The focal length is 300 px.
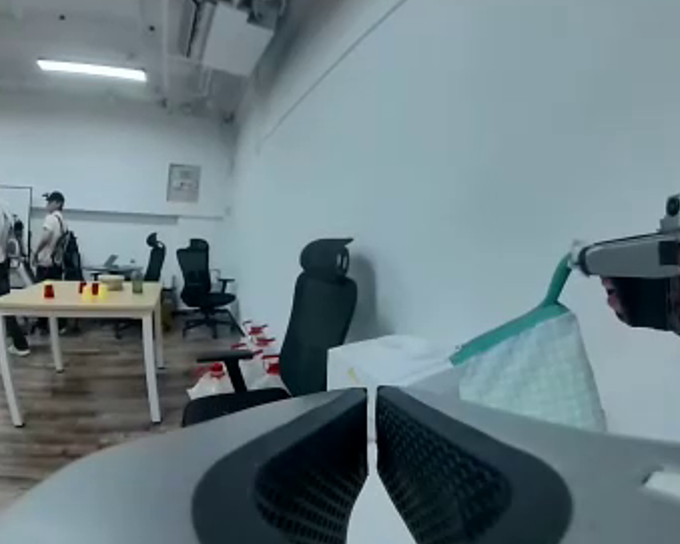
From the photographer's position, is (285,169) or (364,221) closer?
(364,221)

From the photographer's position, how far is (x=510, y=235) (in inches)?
26.89

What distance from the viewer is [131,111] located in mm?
3613

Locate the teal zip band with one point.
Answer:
(514, 326)

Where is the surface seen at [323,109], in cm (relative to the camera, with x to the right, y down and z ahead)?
(-10.8, -93.6, 161.2)

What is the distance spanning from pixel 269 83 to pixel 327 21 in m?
1.299

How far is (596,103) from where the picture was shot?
45.4 cm

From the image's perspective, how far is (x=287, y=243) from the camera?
211.5cm

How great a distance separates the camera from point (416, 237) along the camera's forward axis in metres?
0.990

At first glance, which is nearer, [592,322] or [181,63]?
[592,322]

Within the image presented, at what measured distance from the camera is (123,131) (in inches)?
142.33

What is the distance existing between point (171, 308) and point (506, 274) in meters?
4.520

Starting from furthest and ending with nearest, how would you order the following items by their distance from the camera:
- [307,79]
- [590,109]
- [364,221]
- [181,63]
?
[181,63]
[307,79]
[364,221]
[590,109]

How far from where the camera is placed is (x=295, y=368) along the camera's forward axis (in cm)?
126.2

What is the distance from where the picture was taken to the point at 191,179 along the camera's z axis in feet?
13.843

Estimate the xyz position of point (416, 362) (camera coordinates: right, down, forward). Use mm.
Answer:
(192, 235, 759)

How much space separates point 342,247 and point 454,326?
1.683 feet

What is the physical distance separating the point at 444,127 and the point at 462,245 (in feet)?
1.256
